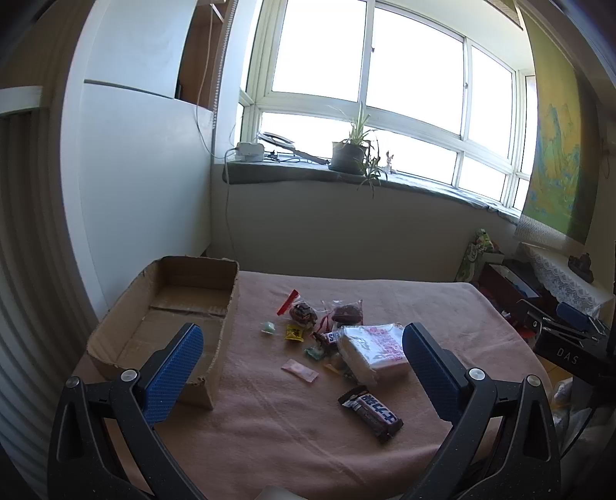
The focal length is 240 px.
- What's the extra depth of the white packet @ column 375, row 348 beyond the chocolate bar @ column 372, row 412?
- 6.3 cm
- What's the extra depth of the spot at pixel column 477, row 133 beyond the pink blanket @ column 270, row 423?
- 118.7 cm
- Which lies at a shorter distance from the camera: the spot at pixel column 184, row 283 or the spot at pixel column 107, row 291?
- the spot at pixel column 107, row 291
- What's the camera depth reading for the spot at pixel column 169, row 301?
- 36.9 cm
